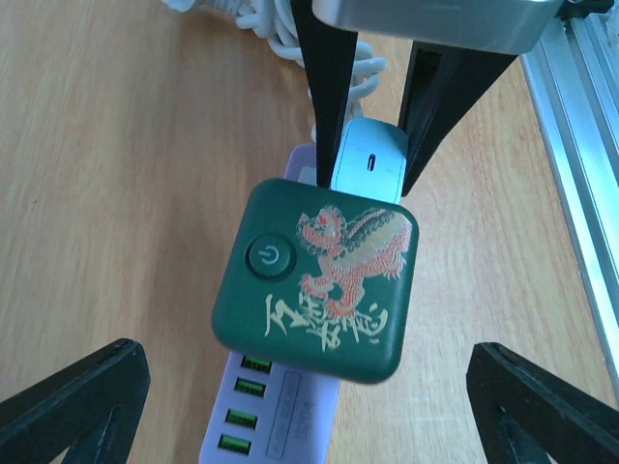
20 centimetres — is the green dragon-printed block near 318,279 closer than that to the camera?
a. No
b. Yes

b

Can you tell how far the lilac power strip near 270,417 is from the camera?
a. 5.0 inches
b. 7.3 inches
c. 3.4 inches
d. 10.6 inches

a

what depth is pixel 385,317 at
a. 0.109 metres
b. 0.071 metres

a

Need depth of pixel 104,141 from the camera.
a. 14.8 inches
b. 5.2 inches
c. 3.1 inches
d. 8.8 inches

d

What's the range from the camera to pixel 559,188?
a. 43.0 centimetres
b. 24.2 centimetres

b

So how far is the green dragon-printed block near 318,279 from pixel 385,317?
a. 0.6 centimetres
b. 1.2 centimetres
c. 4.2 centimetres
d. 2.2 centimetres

d

